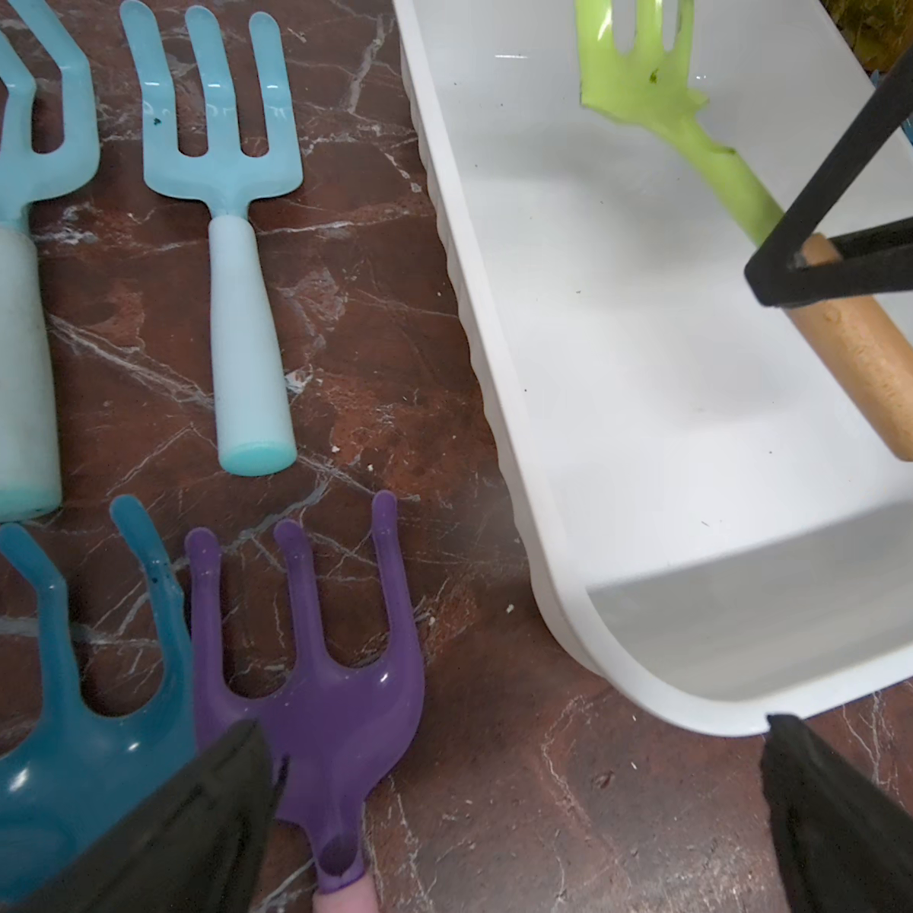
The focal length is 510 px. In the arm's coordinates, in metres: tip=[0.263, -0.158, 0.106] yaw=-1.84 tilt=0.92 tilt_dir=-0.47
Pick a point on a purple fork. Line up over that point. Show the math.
Purple fork: at (338, 720)
Going straight down, the gripper lands at: (446, 723)
Gap right in the image ≈ -0.037 m
Gap up in the image ≈ 0.001 m
Image right, in the arm's axes = (cos(yaw), sin(yaw)) = (cos(-1.84), sin(-1.84)) = (-0.266, -0.964)
Image up, in the arm's axes = (-sin(yaw), cos(yaw)) = (0.964, -0.266)
Move = gap right × image right + gap up × image up = -0.037 × (-0.266, -0.964) + 0.001 × (0.964, -0.266) = (0.011, 0.035) m
Goal = tip + move = (0.263, -0.158) + (0.011, 0.035) = (0.274, -0.123) m
Length of the move = √(0.011² + 0.035²) = 0.037 m
Lined up before the move (within 0.02 m)? 0.037 ≥ 0.02, so no
